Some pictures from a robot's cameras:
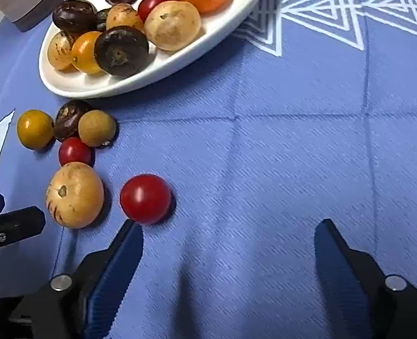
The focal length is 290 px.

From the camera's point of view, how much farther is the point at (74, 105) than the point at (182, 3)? ~2.9 cm
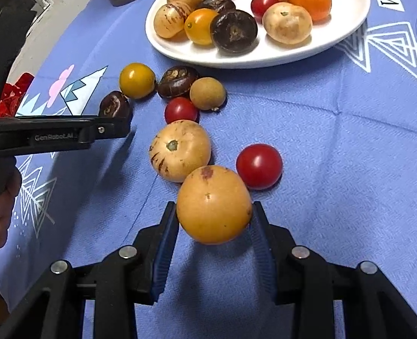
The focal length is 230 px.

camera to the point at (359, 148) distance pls ~14.1 cm
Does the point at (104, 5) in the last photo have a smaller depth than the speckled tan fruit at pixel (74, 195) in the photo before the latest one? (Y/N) N
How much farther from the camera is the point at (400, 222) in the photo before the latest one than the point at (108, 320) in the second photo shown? 8.1 cm
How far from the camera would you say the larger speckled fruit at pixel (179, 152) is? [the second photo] ~15.8 cm
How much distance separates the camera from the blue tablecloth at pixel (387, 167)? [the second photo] ~12.9 cm
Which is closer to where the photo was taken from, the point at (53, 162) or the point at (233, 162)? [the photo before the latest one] The point at (233, 162)
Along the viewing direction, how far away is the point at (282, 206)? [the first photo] ~15.8 cm
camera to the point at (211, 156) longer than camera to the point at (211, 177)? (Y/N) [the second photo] Y
